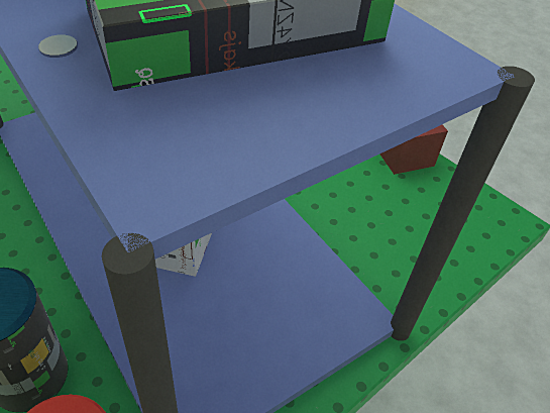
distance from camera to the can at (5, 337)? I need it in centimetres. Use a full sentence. The range from the camera to the can at (5, 337) is 37.0 cm.
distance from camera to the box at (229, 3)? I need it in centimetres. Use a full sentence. The range from the camera to the box at (229, 3) is 28.0 cm.
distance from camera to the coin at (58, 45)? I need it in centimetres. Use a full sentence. The range from the camera to the coin at (58, 45) is 31.0 cm.
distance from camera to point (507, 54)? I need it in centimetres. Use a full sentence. The range from the camera to point (507, 54) is 224.8 cm.
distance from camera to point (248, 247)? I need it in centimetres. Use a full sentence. The range from the camera to point (248, 247) is 57.2 cm.
